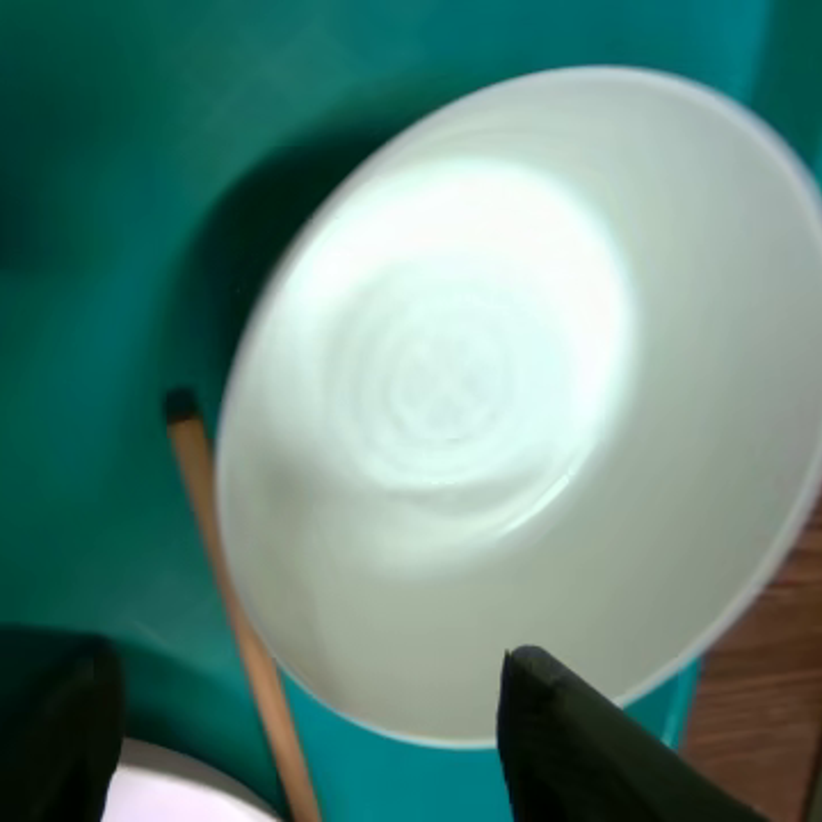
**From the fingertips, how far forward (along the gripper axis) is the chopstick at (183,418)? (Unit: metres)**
0.065

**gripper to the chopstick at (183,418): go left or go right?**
left

